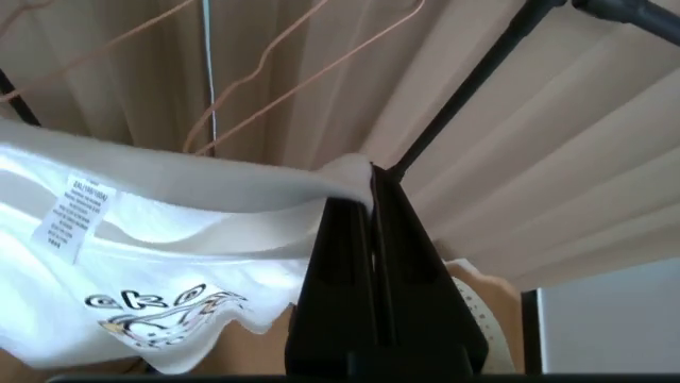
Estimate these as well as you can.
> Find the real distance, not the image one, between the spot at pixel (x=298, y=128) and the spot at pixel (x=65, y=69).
Around 62.4 cm.
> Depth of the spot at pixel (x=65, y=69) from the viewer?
89.4 cm from the camera.
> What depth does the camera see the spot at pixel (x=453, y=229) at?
That's 122.3 cm.
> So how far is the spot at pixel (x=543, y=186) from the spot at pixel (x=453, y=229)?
I'd say 38.4 cm.
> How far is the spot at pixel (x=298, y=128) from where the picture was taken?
89.1 cm, roughly.
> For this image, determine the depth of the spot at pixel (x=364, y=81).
74.9 cm.
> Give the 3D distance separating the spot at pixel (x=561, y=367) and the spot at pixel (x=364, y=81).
About 130.2 cm apart.
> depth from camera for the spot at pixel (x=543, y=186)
The spot at pixel (x=543, y=186) sits about 88.9 cm away.
